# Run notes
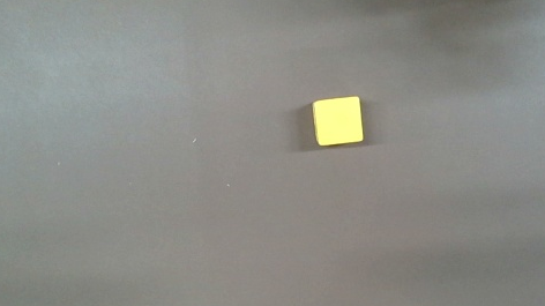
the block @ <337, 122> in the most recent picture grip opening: 5.4 cm
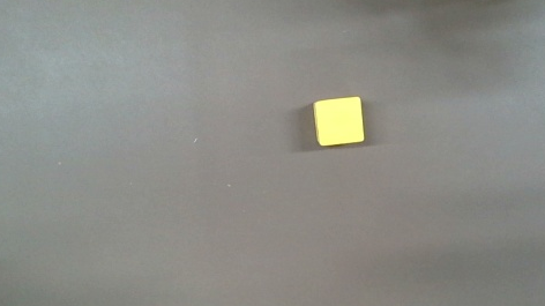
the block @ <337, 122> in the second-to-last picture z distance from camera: 49.0 cm
